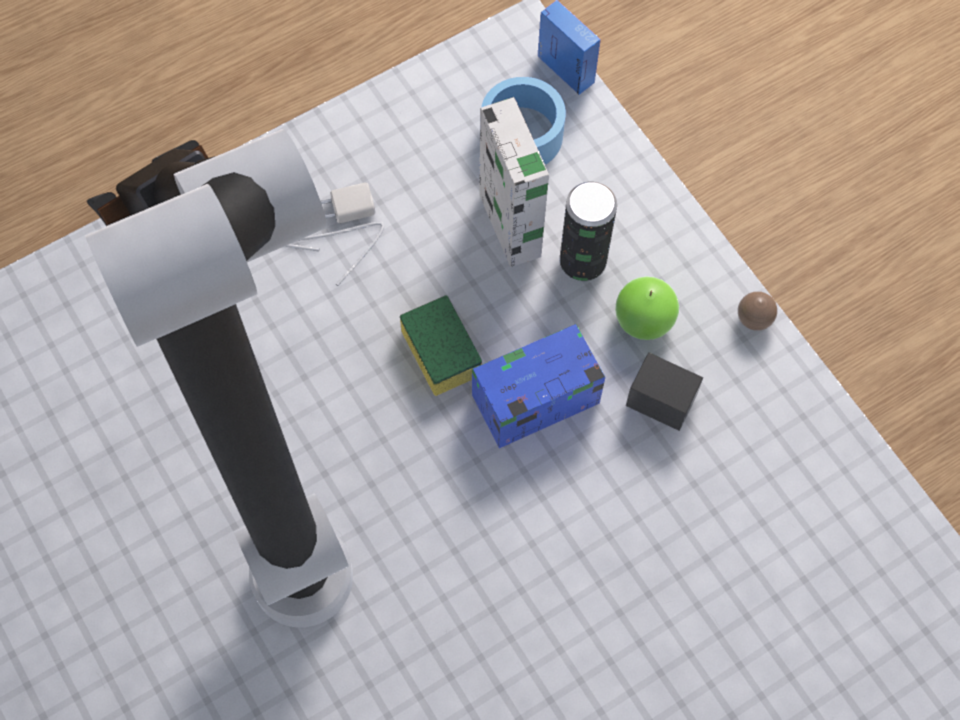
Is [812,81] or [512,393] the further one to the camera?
[812,81]

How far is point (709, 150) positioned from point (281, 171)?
1.503 m

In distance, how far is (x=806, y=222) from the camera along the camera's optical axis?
235.6cm

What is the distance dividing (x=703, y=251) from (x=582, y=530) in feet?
1.166

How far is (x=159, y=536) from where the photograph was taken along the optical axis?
149.8 centimetres

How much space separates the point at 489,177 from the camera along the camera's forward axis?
157.0 centimetres

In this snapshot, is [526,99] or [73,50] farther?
[73,50]

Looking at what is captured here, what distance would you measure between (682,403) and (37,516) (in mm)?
676

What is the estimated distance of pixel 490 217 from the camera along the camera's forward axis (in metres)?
1.640

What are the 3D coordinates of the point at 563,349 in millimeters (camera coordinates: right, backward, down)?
(86, -1503, -11)

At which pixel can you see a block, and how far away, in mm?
[664,391], 1511 mm

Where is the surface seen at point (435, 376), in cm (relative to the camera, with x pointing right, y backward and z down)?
(-4.7, -152.9, 1.7)

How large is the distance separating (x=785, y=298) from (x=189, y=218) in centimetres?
154.3

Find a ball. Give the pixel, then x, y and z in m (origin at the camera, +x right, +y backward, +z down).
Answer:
(757,311), at (0.297, -1.560, -0.052)

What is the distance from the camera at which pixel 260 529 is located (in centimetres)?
126.2

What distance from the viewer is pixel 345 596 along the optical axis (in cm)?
145.5

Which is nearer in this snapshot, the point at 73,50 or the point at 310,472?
the point at 310,472

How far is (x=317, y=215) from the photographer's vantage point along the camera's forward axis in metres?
1.034

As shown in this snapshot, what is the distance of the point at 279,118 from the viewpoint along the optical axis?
243.0 cm
